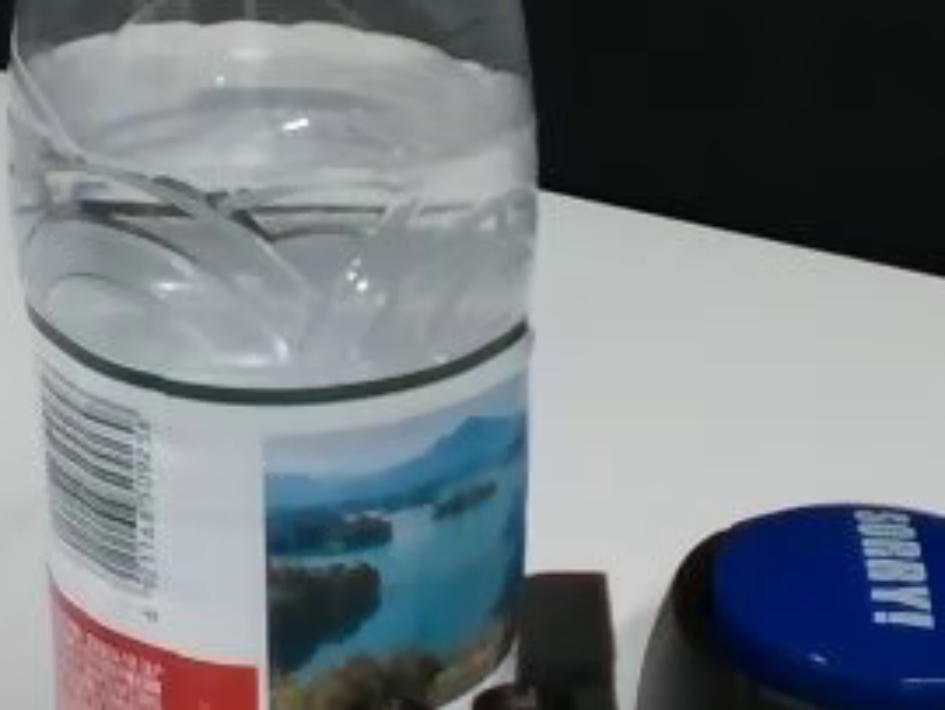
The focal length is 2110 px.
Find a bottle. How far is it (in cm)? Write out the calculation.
Pixel: (274, 110)
Edge pixels: (22, 274), (530, 274)
Span in pixels = 530 − 22 = 508 px
Actual span ≈ 5.9 cm
Distance from the camera = focal length × actual span ÷ span in pixels = 2110 × 5.9 ÷ 508 = 24.5 cm
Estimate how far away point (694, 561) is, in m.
0.398
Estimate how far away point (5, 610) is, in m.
0.433
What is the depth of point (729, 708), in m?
0.366
